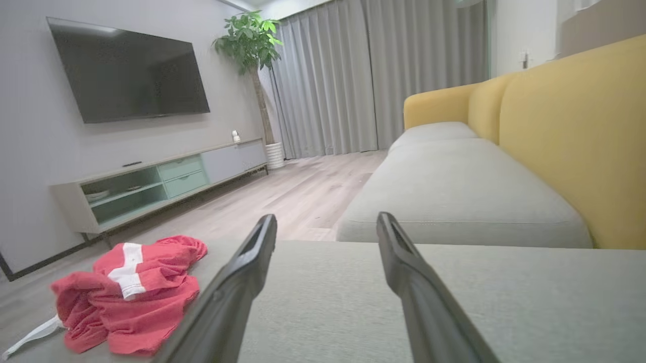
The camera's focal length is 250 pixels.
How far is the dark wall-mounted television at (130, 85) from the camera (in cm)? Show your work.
Physical size ≈ 74.0 cm
Edges: (125, 30), (133, 118)
Size in pixels = √((133 - 125)² + (118 - 30)²) = 88 px
Distance from the camera = focal length × physical size / size in pixels = 250 × 74.0 / 88 = 210.2 cm
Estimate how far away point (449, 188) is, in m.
0.682
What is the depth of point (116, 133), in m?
2.030
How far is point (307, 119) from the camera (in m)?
4.040
